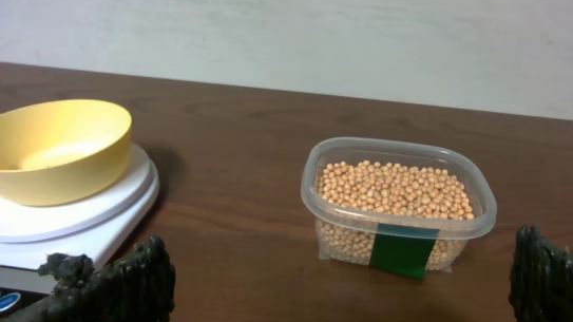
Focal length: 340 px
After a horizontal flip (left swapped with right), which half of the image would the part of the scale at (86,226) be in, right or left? right
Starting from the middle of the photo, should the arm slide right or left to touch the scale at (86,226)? left
